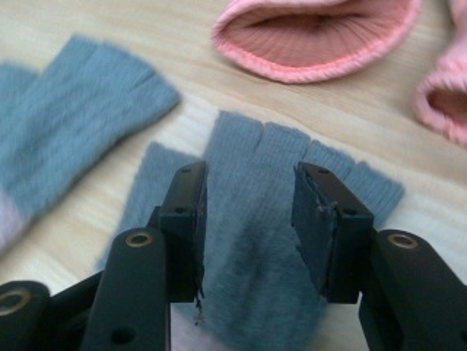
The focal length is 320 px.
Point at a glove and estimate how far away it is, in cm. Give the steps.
Location: (298, 40)
Opposite edges: (213, 41), (400, 41)
Apparent size = 400 - 213 = 187 px
Actual size ≈ 9.5 cm
Depth = focal length · actual size / apparent size = 320 · 9.5 / 187 = 16.3 cm
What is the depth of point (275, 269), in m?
0.115
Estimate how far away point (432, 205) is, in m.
0.148
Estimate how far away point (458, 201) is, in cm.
14.7
